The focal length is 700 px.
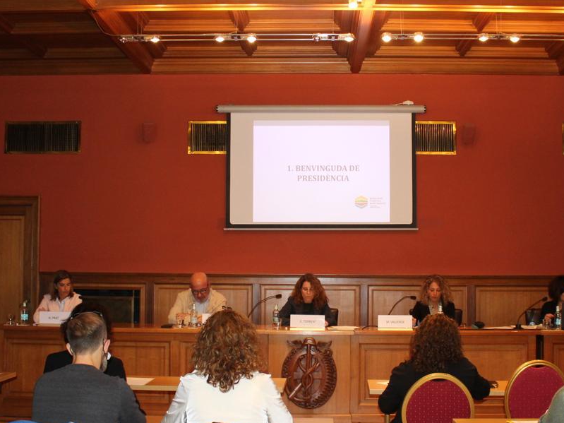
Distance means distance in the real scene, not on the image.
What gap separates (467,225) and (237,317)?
5196 mm

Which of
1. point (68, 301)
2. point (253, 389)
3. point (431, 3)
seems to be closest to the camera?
point (253, 389)

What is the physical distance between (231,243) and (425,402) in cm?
444

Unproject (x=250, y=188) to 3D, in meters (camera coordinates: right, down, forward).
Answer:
(-0.34, -0.26, 7.73)

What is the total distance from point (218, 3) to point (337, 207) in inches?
107

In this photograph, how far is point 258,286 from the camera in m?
7.75

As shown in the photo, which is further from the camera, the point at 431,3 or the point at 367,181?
the point at 367,181

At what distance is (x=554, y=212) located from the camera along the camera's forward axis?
7668 mm

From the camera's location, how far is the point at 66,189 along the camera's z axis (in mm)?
8027

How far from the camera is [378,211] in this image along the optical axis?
25.0 ft

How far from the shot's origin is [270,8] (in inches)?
231

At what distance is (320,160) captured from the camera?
25.2 feet

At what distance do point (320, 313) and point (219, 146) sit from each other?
241cm

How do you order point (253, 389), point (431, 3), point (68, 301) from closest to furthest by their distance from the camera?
point (253, 389) < point (431, 3) < point (68, 301)

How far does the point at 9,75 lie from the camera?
817 cm

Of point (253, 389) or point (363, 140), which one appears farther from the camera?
point (363, 140)

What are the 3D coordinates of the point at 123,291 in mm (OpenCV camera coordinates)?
(-1747, 883, 7904)

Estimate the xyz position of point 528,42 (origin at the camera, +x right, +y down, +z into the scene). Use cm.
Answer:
(263, -180, 735)

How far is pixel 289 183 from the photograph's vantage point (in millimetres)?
7687

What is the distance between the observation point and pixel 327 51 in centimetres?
771

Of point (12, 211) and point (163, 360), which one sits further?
point (12, 211)

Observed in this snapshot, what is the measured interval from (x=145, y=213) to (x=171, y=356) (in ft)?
7.50

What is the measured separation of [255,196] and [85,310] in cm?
408
